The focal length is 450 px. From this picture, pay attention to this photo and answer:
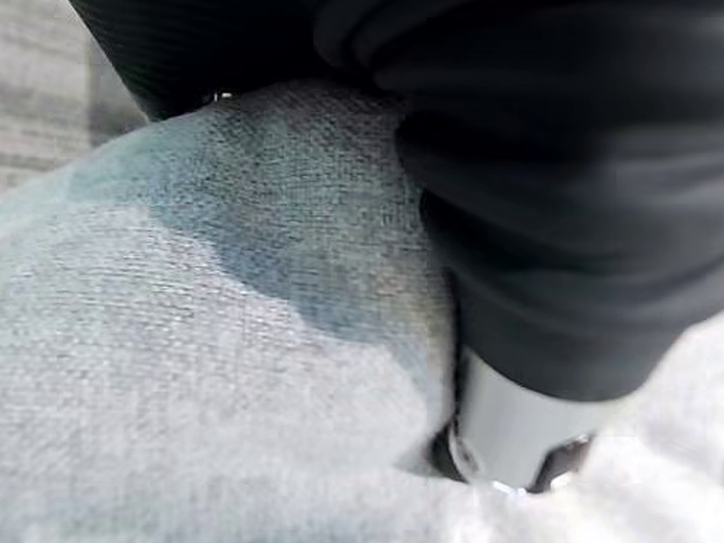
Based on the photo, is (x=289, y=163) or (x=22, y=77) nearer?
(x=289, y=163)

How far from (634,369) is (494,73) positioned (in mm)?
49

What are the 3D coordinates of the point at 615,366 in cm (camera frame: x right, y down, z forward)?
(3.8, 1.4, 7.0)

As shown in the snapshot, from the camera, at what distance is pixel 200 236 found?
0.230 feet

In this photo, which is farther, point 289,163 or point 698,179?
point 289,163

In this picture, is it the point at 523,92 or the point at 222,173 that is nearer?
the point at 523,92

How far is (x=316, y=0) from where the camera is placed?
64 mm

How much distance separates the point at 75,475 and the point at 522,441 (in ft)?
0.242

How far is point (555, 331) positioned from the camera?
6.7 cm

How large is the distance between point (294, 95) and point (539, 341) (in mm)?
57

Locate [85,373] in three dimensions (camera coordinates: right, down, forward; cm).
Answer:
(-4.3, 1.6, 6.9)

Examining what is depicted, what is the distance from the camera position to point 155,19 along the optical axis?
0.253 ft

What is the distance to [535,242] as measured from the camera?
2.45 inches

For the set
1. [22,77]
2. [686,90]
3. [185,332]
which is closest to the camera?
[686,90]

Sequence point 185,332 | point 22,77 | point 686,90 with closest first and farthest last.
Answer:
point 686,90, point 185,332, point 22,77

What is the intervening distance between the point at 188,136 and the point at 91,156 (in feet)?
0.072

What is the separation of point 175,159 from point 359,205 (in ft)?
0.103

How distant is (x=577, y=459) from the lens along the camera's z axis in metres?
0.080

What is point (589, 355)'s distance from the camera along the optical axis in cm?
6.9

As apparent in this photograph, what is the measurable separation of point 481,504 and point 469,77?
7.8 cm

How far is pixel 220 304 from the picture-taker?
6.8cm

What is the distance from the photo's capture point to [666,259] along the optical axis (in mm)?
57

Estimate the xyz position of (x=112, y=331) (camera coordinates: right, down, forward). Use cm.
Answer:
(-3.8, 0.9, 6.8)
